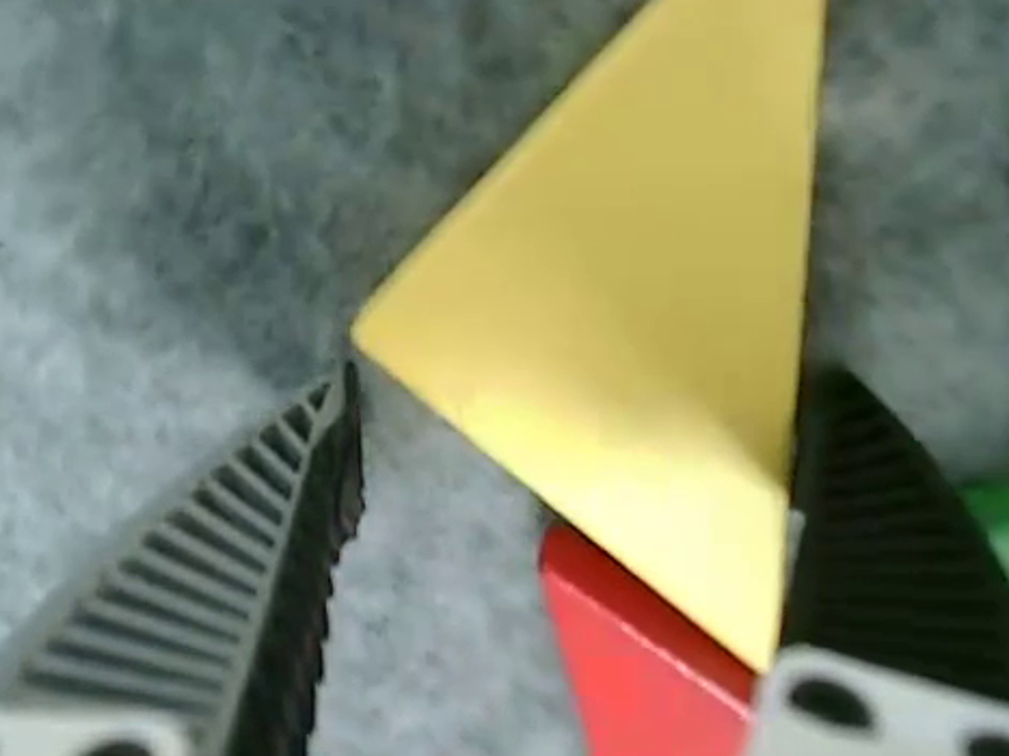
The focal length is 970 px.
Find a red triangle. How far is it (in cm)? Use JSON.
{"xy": [664, 694], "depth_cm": 13.1}
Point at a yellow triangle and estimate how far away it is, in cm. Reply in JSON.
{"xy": [597, 316], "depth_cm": 11.3}
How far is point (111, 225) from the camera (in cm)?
12.4
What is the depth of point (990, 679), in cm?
7.7
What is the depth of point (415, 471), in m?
0.133
